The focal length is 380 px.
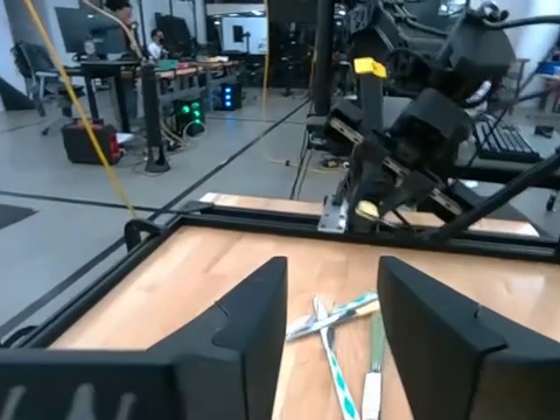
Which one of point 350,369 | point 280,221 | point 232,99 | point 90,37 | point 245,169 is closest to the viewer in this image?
point 350,369

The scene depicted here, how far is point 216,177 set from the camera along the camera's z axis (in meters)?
3.927

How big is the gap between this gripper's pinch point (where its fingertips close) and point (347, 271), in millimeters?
541

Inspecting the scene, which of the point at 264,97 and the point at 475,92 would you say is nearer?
the point at 475,92

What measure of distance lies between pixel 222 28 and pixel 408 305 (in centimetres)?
607.7

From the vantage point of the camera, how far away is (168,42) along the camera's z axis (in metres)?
5.070

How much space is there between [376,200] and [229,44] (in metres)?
5.764

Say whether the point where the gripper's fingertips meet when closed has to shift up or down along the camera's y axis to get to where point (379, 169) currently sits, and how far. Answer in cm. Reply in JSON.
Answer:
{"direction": "up", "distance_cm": 6.2}

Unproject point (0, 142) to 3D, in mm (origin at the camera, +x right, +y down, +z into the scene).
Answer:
(-3681, -884, 5144)

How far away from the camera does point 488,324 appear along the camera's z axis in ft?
0.213

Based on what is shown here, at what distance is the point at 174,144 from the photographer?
16.494 feet

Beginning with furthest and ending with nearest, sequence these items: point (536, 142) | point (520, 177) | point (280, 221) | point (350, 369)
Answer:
point (536, 142)
point (280, 221)
point (520, 177)
point (350, 369)

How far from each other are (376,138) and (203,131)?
222.06 inches

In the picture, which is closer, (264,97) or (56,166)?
(56,166)

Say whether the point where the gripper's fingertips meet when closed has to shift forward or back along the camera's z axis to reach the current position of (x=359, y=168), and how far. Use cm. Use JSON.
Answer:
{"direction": "forward", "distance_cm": 29.2}

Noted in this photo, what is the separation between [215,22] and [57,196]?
3.461 m

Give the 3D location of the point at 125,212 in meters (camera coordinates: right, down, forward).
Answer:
(-1.283, 0.026, 3.210)

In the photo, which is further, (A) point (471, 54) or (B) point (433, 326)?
(A) point (471, 54)

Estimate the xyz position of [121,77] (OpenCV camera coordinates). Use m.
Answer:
(-1.989, -1.670, 4.873)

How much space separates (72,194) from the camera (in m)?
3.498

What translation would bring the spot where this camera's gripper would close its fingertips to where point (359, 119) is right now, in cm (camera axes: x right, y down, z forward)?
(7.0, -11.7, 29.4)

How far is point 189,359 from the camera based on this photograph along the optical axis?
38 mm

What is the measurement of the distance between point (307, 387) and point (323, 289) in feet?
0.620

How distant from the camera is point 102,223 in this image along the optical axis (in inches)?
118.14

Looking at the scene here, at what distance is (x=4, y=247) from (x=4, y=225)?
40.3 cm

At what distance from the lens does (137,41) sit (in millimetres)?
4654

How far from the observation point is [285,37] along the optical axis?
5.693 meters
